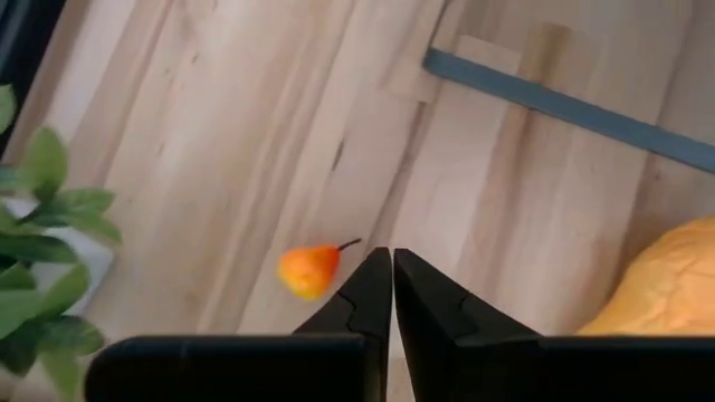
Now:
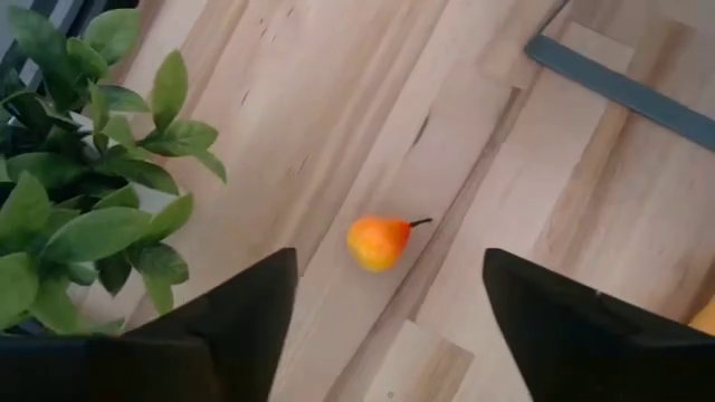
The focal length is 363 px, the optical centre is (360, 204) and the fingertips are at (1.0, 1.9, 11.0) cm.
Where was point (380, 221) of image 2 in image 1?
[306, 251]
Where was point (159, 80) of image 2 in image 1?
[31, 157]
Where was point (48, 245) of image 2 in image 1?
out of view
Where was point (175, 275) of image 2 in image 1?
[88, 345]
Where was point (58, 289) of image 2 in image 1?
out of view
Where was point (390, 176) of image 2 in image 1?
[315, 204]
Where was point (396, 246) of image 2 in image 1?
[325, 272]
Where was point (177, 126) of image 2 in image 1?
[66, 196]
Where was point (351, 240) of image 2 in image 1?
[281, 274]
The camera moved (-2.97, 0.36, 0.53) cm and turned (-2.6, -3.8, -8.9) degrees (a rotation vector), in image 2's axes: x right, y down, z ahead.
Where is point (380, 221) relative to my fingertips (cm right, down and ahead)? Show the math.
In image 1: (306, 251)
Lens distortion: small
Corrected for the turn = (306, 251) rotated by (2.6, 3.8, 8.9) degrees = (325, 227)
Shift in x = 325 − 380 = -55 px
Pixels from centre = 325 − 360 = -35 px
Depth = (focal length × move right − pixels from centre × move ahead) / shift = (363 × (-2.97) − (-35) × 0.53) / (-55) = (-1078.11 − (-18.55)) / (-55) = -1059.56 / (-55) = 19.3 cm
Right of the camera = (x − centre x) × depth / focal length = (380 − 360) × 19.3 / 363 = 1.1 cm
Down from the camera = (y − centre y) × depth / focal length = (221 − 204) × 19.3 / 363 = 0.9 cm
From the fingertips = (right, down, depth) − fingertips = (1.1, 0.9, 19.3) − (1.0, 1.9, 11.0) = (0.1, -1.0, 8.3) cm
Is that point where the fingertips would close? no
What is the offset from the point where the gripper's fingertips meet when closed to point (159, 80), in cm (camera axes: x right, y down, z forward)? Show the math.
In image 1: (31, 157)
Lens distortion: small
Corrected for the turn = (31, 157) rotated by (2.6, 3.8, 8.9) degrees = (81, 97)
Shift in x = 81 − 159 = -78 px
Pixels from centre = 81 − 360 = -279 px
Depth = (focal length × move right − pixels from centre × move ahead) / shift = (363 × (-2.97) − (-279) × 0.53) / (-78) = (-1078.11 − (-147.87)) / (-78) = -930.24 / (-78) = 11.9 cm
Right of the camera = (x − centre x) × depth / focal length = (159 − 360) × 11.9 / 363 = -6.6 cm
Down from the camera = (y − centre y) × depth / focal length = (80 − 204) × 11.9 / 363 = -4.1 cm
From the fingertips = (right, down, depth) − fingertips = (-6.6, -4.1, 11.9) − (1.0, 1.9, 11.0) = (-7.6, -6.0, 0.9) cm
Is that point where the fingertips would close? no
